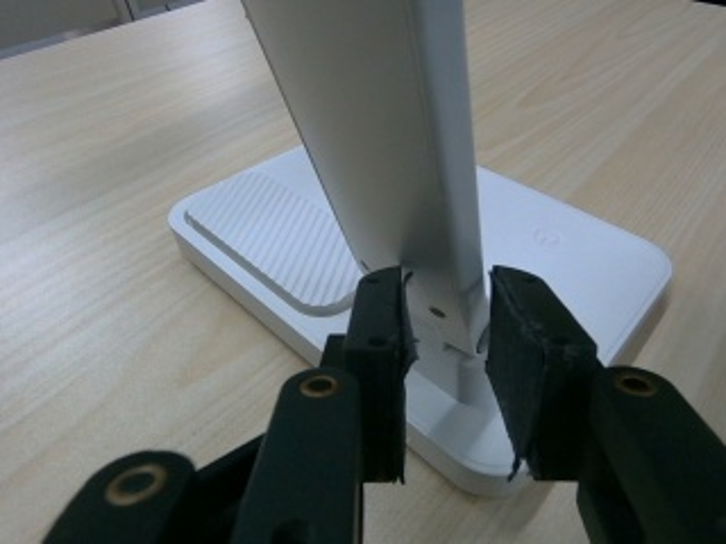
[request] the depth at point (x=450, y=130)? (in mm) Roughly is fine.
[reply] ~70 mm
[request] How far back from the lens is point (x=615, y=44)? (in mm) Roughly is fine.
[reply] ~354 mm
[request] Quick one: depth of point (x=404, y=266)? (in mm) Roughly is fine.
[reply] ~104 mm
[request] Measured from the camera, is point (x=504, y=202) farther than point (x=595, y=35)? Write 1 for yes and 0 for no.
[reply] 0
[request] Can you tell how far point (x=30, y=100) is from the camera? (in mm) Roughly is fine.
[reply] ~339 mm
